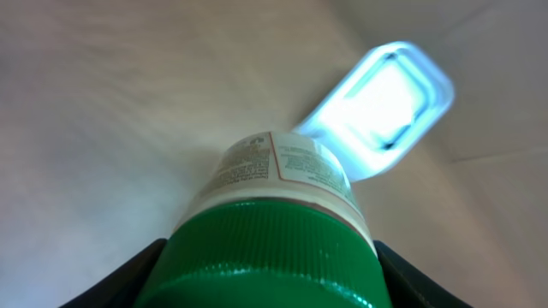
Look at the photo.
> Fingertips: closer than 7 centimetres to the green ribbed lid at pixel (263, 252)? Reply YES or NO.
YES.
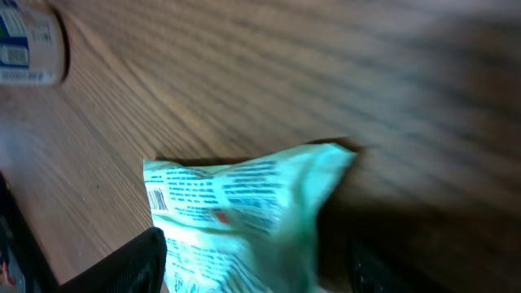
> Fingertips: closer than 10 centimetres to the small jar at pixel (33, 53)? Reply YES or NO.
NO.
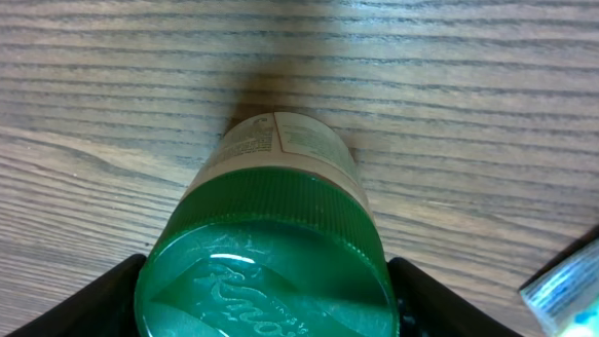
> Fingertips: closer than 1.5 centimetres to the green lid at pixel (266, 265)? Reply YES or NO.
NO.
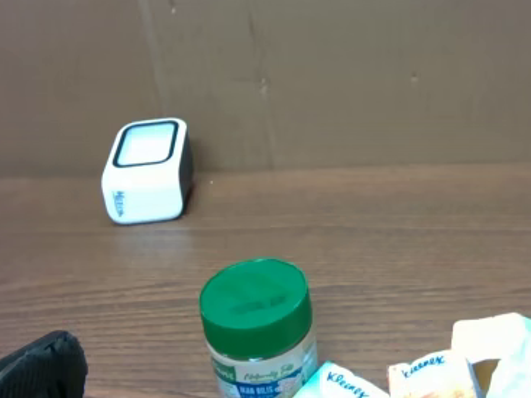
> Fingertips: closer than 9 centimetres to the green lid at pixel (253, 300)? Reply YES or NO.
NO.
